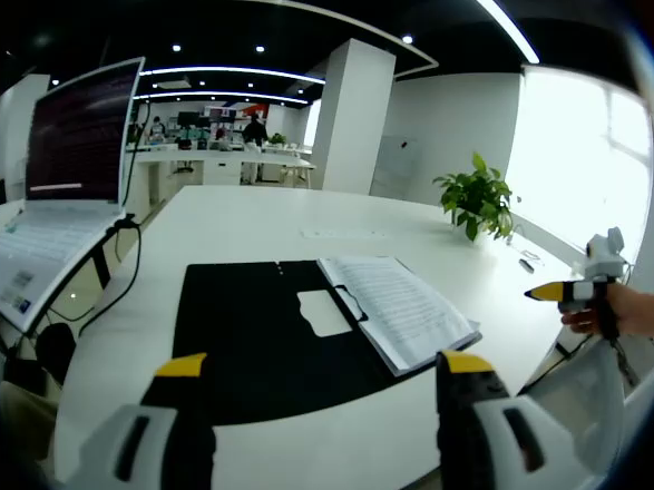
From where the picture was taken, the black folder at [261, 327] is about 29.9 cm away.
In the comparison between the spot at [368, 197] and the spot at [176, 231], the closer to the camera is the spot at [176, 231].
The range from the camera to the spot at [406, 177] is 322.4 cm.
